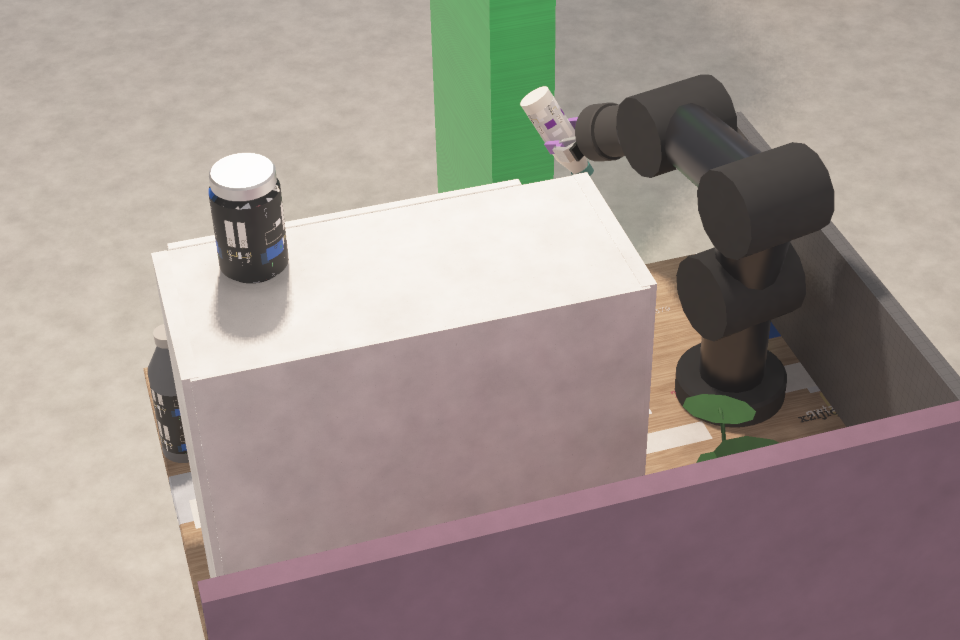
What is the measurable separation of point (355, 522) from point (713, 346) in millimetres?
593

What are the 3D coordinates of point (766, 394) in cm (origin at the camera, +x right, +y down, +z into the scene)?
(35.2, 9.2, 200.4)

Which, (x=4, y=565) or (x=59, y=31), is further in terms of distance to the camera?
(x=59, y=31)

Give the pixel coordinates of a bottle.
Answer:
(552, 124)

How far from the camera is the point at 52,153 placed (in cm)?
394.1

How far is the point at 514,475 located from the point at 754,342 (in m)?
0.484

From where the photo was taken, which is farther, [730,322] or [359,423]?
[730,322]

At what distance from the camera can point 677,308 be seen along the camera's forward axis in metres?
2.194

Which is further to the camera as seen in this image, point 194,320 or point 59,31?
point 59,31

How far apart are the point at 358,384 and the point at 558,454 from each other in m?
0.239

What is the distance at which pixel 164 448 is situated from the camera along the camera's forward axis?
1978 millimetres

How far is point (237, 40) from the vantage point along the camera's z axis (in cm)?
435.2

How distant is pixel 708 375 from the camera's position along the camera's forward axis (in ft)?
6.600

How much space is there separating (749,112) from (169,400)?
2.425 meters

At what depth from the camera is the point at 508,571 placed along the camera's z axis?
114.7 centimetres

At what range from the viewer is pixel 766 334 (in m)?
1.970

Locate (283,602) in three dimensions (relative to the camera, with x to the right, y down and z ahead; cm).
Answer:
(-13.2, 19.0, 109.7)

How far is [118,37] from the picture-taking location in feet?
14.359
